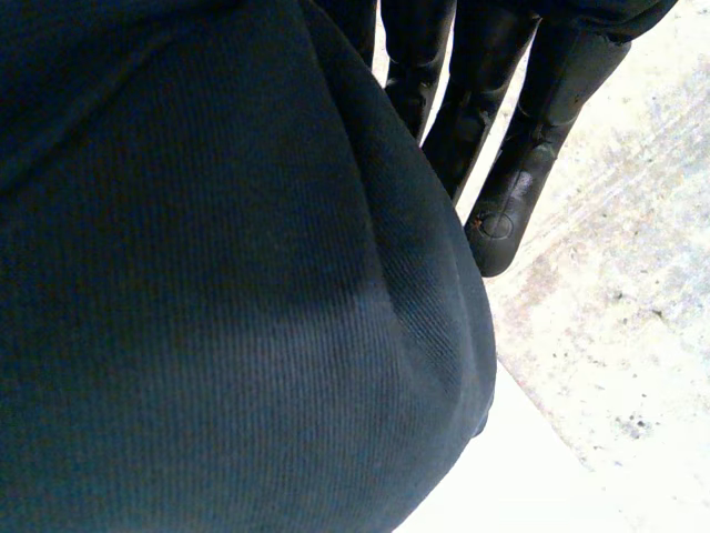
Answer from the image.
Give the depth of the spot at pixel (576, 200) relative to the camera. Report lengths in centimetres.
It's about 51.5 centimetres away.
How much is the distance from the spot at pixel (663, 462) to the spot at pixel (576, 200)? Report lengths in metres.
approx 0.293 metres
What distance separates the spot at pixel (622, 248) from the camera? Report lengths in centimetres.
About 48.6 centimetres from the camera.
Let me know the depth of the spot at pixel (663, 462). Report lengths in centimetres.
I'd estimate 44.4 centimetres.
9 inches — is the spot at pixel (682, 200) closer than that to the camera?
No.
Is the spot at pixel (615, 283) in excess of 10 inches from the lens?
Yes.
